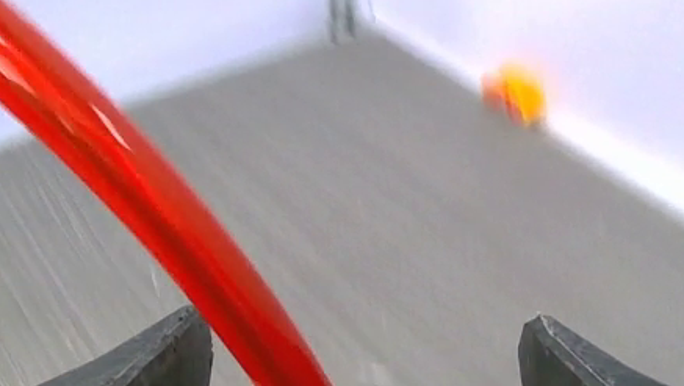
The photo places the spot at (x=640, y=216) at a depth of sixty centimetres.
Seen from the camera, of the spot at (x=340, y=5) and the spot at (x=495, y=3) the further one is the spot at (x=340, y=5).
Seen from the camera, the spot at (x=205, y=41) lies at a depth of eighty-five centimetres.
